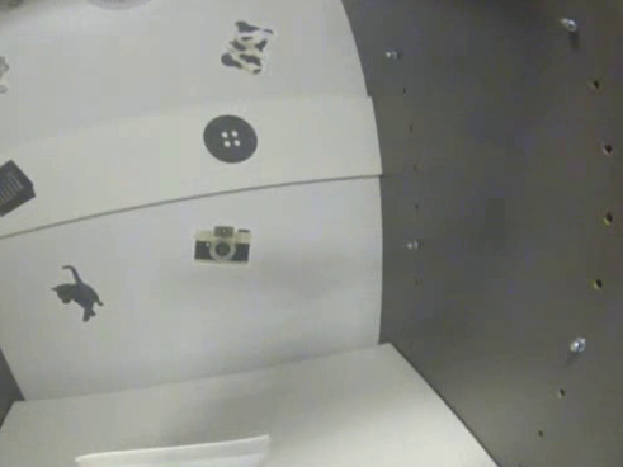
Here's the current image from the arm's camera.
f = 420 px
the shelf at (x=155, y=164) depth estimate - 29.3 cm
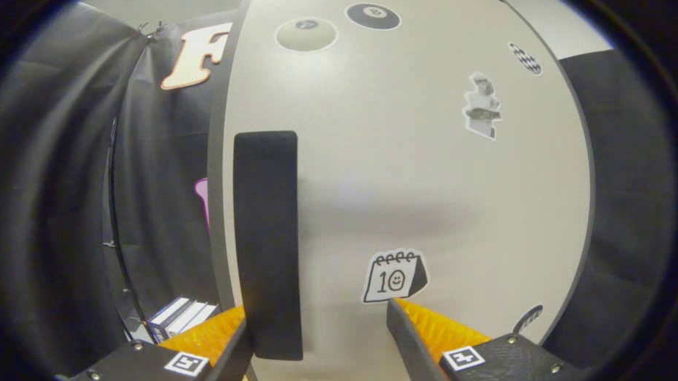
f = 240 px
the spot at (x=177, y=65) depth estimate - 58.2 cm
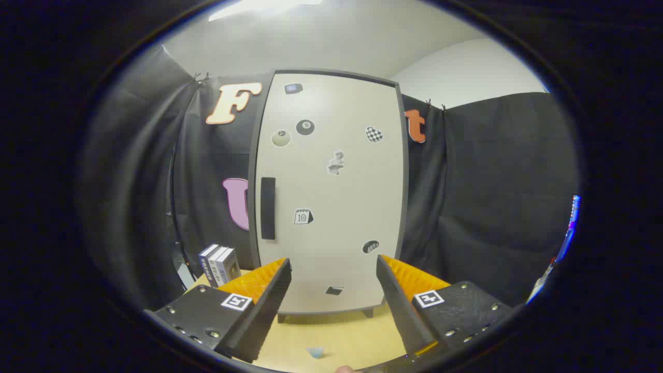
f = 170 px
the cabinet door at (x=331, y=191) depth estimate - 37.4 cm
